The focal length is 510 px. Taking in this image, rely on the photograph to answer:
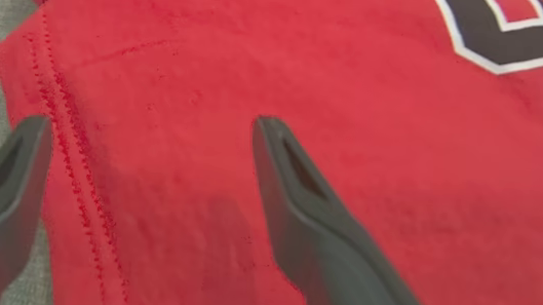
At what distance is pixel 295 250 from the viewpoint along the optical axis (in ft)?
0.290

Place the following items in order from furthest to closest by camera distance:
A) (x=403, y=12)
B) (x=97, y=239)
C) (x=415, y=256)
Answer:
(x=403, y=12) > (x=415, y=256) > (x=97, y=239)

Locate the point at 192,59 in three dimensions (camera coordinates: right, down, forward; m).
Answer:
(-0.023, -0.028, 0.146)

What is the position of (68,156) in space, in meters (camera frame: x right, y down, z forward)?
(-0.055, 0.002, 0.129)

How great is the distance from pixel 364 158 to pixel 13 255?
0.101 meters

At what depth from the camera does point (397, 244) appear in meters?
0.145

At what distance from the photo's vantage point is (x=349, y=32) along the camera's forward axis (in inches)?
6.75

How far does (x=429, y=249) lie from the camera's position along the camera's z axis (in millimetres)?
149

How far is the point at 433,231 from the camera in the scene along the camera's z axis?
15.1cm

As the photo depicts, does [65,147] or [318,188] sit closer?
[318,188]

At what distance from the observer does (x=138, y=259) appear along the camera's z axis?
0.123 m

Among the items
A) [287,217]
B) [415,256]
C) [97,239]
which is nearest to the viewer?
[287,217]

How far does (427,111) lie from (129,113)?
0.298 feet

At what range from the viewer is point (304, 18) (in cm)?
16.7

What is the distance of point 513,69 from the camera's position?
7.37 inches

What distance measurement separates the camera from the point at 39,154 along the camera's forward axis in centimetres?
8.6

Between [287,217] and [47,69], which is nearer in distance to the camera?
[287,217]

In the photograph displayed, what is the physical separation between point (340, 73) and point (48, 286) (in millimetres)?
107

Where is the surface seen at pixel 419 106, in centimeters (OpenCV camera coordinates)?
(4.3, -1.5, 16.7)

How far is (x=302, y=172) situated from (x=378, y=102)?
0.248 ft

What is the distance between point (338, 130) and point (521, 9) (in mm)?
90

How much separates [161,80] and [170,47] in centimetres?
1.2

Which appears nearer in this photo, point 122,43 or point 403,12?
point 122,43
